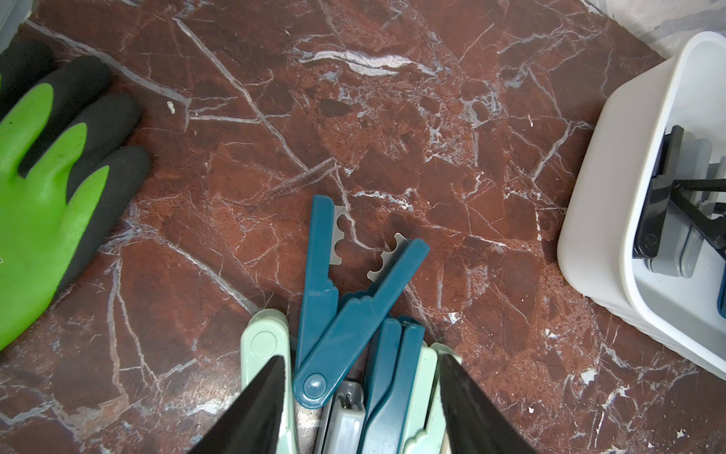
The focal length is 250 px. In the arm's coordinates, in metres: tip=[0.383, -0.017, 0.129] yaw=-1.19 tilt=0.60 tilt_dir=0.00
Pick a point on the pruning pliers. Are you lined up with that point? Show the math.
Pruning pliers: at (354, 326)
Spot straight below the gripper: (330, 310)
Error right in the picture: about 0.017 m
Error up in the picture: about -0.010 m
Picture right, in the arm's axes = (cos(yaw), sin(yaw)) = (cos(-1.19), sin(-1.19)) = (0.372, -0.928)
Picture up, in the arm's axes = (-sin(yaw), cos(yaw)) = (0.928, 0.372)
Move = error right * picture right + error up * picture up = 0.017 * (0.372, -0.928) + (-0.010) * (0.928, 0.372) = (-0.003, -0.019) m
New position = tip + move = (0.383, -0.017) + (-0.003, -0.019) = (0.380, -0.036) m
Distance to move = sqrt((-0.003)^2 + (-0.019)^2) = 0.019 m
Lined up (within 0.02 m)? 0.019 < 0.02, so yes
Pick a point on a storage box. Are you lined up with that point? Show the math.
Storage box: at (597, 204)
Spot straight below the gripper: (330, 310)
Error right in the picture: about 0.231 m
Error up in the picture: about 0.078 m
Picture right, in the arm's axes = (cos(yaw), sin(yaw)) = (cos(-1.19), sin(-1.19)) = (0.372, -0.928)
Picture up, in the arm's axes = (-sin(yaw), cos(yaw)) = (0.928, 0.372)
Move = error right * picture right + error up * picture up = 0.231 * (0.372, -0.928) + 0.078 * (0.928, 0.372) = (0.158, -0.185) m
New position = tip + move = (0.383, -0.017) + (0.158, -0.185) = (0.541, -0.202) m
Distance to move = sqrt(0.158^2 + (-0.185)^2) = 0.243 m
Lined up (within 0.02 m)? 0.243 >= 0.02, so no
